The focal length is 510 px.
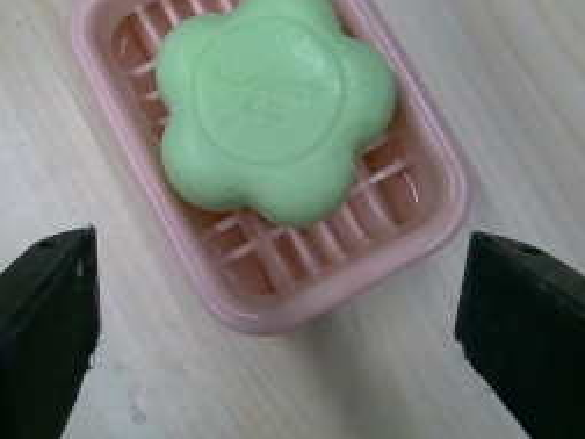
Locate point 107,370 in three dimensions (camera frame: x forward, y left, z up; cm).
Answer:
(16.8, 6.4, -5.3)

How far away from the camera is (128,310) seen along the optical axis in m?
0.170

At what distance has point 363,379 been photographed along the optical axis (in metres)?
0.171

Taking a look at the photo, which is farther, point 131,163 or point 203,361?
point 203,361

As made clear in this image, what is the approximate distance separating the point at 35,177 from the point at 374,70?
0.123 meters

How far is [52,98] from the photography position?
0.175 meters

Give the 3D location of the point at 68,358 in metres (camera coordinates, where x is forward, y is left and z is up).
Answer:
(0.079, 0.037, -0.023)

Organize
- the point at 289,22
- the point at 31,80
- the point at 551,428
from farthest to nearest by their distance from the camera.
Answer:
the point at 31,80 > the point at 289,22 > the point at 551,428

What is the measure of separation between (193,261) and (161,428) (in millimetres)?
68

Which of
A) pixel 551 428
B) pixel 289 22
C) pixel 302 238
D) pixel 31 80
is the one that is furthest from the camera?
pixel 31 80

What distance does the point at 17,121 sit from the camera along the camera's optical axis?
174 mm

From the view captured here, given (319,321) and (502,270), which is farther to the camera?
(319,321)

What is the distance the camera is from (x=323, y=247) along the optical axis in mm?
154

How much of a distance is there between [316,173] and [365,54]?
3.3 centimetres

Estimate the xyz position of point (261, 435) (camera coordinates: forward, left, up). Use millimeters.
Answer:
(169, 11, -73)

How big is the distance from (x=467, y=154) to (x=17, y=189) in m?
0.159

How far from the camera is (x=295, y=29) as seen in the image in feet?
0.408

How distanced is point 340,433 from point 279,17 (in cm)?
13.0

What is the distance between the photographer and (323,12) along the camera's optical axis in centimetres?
12.9

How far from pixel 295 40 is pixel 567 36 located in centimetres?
11.1

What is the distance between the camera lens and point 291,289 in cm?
14.5

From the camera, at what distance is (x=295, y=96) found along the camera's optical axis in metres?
0.123

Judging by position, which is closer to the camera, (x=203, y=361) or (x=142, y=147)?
(x=142, y=147)
